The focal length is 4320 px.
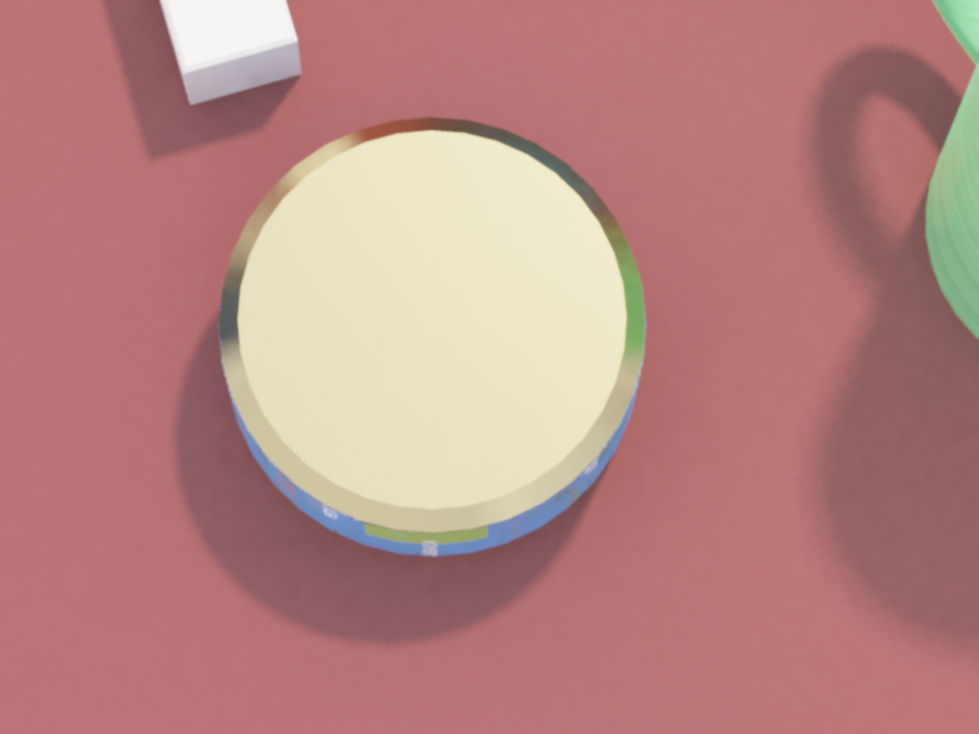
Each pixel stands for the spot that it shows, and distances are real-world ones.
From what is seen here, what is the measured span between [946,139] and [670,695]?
0.416 feet

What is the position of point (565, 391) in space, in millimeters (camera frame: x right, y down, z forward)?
(15, 5, 854)

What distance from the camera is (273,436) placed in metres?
0.853

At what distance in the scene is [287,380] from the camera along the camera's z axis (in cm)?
85.4

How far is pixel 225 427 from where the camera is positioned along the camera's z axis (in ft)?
2.913

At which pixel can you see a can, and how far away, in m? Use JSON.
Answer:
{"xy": [432, 335], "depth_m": 0.857}

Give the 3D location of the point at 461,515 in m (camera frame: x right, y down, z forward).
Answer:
(-0.006, 0.029, 0.850)

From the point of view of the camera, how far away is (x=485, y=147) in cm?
86.5

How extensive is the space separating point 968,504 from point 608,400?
8.4cm

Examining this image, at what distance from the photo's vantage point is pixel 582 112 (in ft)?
2.963

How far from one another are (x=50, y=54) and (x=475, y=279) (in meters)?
0.111

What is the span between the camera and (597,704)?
34.49 inches

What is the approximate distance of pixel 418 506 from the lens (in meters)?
0.849

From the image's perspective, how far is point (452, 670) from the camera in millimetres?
877

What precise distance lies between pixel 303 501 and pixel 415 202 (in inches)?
2.52
